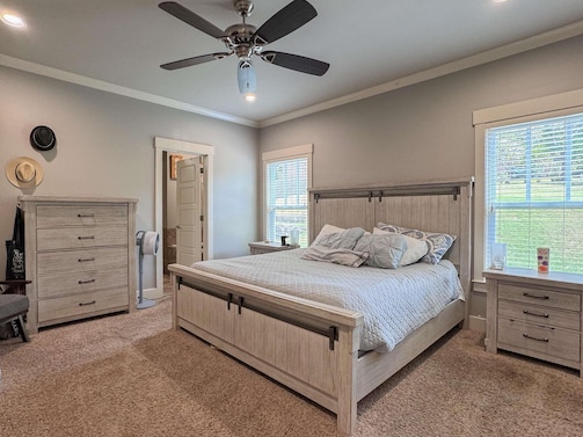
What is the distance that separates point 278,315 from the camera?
2083 millimetres

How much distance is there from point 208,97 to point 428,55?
2680 mm

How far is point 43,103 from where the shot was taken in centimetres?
339

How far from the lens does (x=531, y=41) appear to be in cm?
295

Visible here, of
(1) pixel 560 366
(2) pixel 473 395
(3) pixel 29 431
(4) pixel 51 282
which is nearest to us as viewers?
(3) pixel 29 431

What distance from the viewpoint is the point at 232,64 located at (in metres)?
3.30

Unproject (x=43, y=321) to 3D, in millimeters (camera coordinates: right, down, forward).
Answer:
(-2427, 1007, 2996)

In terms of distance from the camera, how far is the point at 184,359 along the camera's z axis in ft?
8.05

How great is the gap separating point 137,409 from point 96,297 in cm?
197

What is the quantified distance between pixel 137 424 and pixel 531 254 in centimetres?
339

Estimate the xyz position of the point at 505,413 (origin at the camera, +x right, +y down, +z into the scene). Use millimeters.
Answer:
(1247, 1137, 1895)

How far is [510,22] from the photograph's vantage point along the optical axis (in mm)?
2706

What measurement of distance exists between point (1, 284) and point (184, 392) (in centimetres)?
211

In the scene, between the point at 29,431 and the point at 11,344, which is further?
the point at 11,344

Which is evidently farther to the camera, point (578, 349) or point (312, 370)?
point (578, 349)

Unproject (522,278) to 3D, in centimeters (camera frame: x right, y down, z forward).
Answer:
(178, 47, 254)

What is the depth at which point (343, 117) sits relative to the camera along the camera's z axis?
174 inches

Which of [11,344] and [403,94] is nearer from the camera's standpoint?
[11,344]

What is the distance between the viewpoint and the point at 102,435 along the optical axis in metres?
1.61

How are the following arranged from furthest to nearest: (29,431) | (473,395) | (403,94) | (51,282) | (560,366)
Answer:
(403,94), (51,282), (560,366), (473,395), (29,431)

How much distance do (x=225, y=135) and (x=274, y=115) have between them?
0.84 metres

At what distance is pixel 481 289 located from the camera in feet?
10.6

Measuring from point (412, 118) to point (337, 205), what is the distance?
52.3 inches
